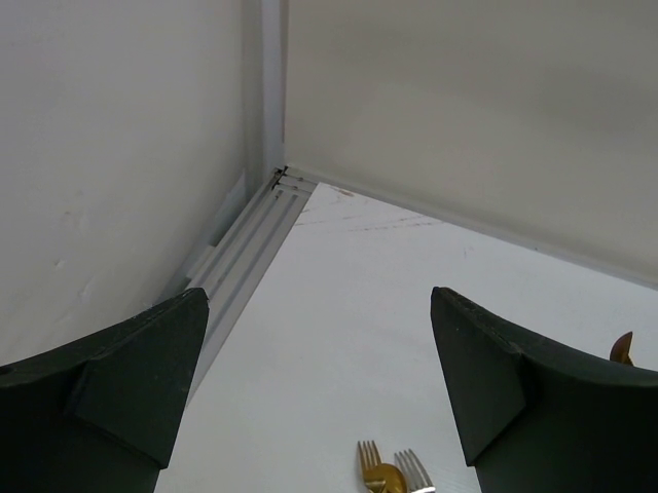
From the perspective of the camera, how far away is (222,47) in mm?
592

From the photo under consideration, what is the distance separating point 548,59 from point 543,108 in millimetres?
70

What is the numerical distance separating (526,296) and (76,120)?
25.48 inches

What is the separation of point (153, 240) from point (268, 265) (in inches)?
6.69

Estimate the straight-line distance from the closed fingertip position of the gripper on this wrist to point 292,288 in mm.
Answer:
458

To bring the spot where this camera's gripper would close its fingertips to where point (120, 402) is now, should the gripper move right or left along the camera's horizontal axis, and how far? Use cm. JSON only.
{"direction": "left", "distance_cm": 4.2}

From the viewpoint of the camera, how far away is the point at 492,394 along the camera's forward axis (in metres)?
0.092

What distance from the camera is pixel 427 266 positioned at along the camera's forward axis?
0.664 meters

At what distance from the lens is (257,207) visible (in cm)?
73.2

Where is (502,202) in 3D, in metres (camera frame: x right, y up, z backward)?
(0.303, 0.088, -0.713)

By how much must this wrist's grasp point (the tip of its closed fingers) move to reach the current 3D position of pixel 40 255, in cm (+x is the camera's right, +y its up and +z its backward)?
(-26.1, 1.4, -21.6)

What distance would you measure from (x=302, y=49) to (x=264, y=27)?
0.098 m

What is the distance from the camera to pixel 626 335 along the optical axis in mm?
380

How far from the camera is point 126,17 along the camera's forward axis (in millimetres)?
382

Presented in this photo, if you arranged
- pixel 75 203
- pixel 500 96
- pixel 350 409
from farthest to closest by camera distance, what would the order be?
pixel 500 96
pixel 350 409
pixel 75 203

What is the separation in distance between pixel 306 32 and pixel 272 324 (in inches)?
17.29

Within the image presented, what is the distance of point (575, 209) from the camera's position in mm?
675

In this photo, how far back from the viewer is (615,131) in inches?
22.37

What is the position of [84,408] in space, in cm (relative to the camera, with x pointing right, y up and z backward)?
(-4.8, -3.0, -7.7)

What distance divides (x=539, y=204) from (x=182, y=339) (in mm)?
703

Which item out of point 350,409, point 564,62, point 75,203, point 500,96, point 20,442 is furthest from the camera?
point 500,96

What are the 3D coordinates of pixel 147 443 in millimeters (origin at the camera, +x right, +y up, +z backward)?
(-47, -49, -102)

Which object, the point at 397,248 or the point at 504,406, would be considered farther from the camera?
the point at 397,248

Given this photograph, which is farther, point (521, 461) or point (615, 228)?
point (615, 228)

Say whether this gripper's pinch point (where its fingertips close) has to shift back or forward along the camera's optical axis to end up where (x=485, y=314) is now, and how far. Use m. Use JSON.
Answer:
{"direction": "back", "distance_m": 0.040}

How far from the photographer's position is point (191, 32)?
499mm

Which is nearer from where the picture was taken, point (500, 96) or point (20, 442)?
point (20, 442)
